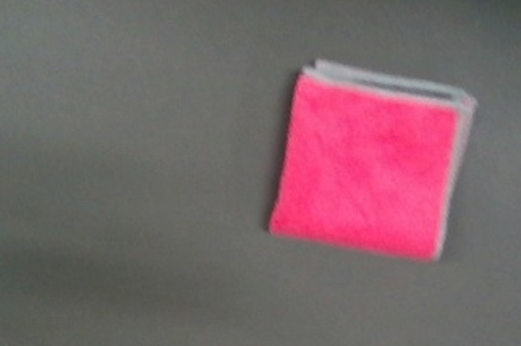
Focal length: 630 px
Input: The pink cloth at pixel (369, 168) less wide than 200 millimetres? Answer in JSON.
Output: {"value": true}
